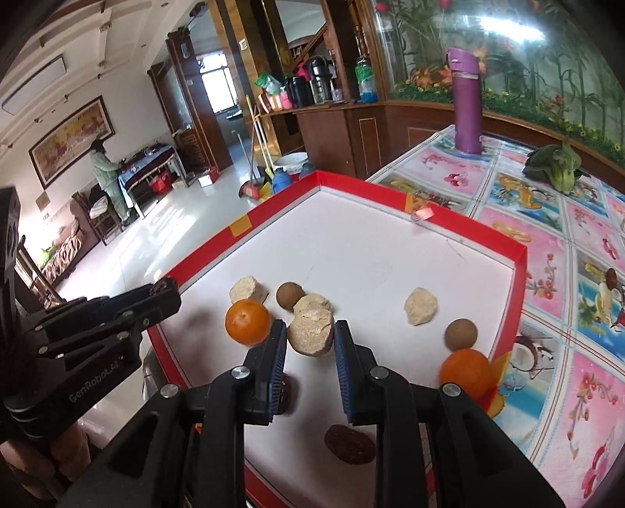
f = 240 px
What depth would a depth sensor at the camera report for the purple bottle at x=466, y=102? The camera is 1 ft from the purple bottle at x=466, y=102.
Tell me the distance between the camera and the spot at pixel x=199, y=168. About 11 ft from the camera.
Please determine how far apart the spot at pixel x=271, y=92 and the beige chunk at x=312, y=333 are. 6 ft or so.
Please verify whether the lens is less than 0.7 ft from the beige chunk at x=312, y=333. Yes
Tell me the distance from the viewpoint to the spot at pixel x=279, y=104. 5 ft from the camera.
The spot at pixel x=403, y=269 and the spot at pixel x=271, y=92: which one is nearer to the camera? the spot at pixel x=403, y=269
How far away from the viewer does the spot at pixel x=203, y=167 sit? That's 11 ft.
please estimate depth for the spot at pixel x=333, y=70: Around 4 ft.
